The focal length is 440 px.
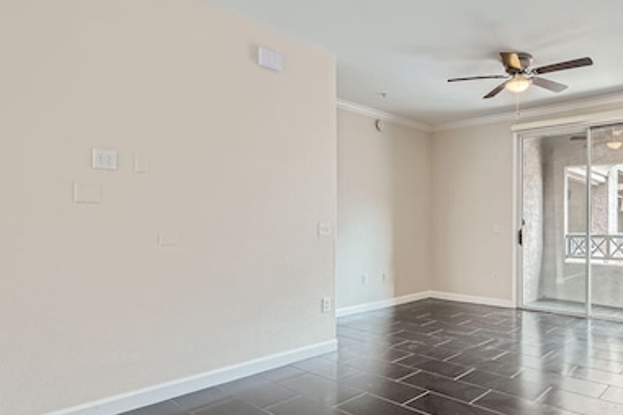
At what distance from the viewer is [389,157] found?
6215 millimetres

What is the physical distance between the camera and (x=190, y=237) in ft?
10.6

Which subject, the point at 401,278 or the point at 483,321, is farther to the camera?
the point at 401,278

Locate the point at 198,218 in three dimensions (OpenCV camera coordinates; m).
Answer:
(-0.75, 0.08, 3.27)

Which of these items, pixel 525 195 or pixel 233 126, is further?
pixel 525 195

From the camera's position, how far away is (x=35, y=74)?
2744 mm

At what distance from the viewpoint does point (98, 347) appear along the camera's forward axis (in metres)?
2.85

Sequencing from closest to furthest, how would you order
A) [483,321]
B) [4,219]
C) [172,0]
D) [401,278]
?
[4,219], [172,0], [483,321], [401,278]

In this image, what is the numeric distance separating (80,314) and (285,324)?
4.84ft

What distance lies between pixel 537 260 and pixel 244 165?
14.5 ft

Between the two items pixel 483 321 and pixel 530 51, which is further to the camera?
pixel 483 321

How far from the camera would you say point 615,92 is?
4696 mm

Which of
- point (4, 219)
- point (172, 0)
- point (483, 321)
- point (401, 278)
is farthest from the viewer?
point (401, 278)

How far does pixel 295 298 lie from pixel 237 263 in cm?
63

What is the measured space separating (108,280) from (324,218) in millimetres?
1774

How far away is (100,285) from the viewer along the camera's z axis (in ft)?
9.40

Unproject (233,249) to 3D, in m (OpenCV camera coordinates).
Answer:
(-0.55, 0.32, 3.44)

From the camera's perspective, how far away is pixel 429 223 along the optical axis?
22.3ft

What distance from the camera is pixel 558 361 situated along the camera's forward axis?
11.0 ft

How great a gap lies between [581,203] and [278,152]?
405 cm

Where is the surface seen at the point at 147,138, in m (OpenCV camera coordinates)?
(-1.01, -0.43, 3.10)

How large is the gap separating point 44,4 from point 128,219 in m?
1.24

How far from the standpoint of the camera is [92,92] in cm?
291
